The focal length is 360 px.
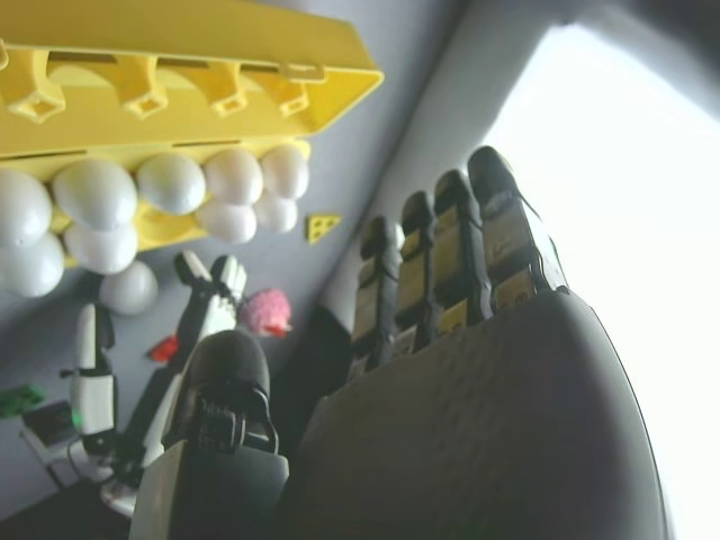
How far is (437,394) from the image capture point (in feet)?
0.234

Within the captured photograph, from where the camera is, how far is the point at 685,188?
0.245 metres

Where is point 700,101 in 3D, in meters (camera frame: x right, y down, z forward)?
(0.194, -0.109, 0.218)

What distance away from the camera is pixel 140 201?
0.227m

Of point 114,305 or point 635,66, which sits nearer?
point 635,66

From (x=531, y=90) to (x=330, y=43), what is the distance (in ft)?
0.567

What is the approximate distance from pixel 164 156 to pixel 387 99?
214mm

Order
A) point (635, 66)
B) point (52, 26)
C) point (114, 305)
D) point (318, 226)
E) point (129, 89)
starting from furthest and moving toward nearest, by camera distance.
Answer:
1. point (318, 226)
2. point (114, 305)
3. point (635, 66)
4. point (129, 89)
5. point (52, 26)

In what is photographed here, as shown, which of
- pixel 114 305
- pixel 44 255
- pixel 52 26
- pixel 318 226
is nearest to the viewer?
pixel 52 26

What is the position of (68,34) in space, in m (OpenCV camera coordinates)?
(-0.106, -0.083, 0.120)

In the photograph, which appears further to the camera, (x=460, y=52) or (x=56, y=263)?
(x=460, y=52)

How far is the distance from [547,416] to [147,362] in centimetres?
48.9

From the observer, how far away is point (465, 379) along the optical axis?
6.8cm

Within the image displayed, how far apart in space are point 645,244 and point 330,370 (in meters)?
0.548

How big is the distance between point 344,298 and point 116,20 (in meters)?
0.470

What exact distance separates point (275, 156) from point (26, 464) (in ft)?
1.571

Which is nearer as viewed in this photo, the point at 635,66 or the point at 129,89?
the point at 129,89

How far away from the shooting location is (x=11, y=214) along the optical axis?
16.6 centimetres

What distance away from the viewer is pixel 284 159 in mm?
268

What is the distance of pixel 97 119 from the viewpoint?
0.598 ft

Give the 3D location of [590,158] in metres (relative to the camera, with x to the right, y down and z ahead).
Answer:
(0.158, -0.093, 0.276)

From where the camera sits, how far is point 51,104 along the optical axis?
14.4cm

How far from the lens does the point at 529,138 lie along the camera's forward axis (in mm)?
304
